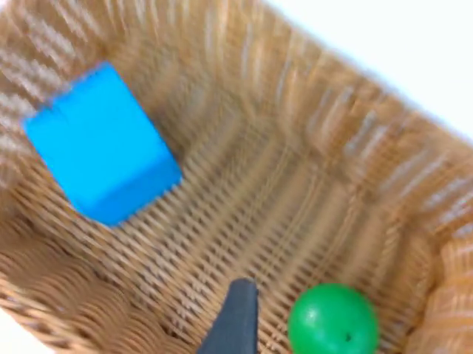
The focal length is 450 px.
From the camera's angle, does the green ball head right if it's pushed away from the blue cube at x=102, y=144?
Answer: yes
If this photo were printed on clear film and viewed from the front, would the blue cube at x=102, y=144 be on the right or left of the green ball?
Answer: left
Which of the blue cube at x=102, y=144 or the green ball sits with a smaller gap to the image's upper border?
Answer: the blue cube
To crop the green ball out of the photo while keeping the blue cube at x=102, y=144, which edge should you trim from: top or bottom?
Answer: bottom
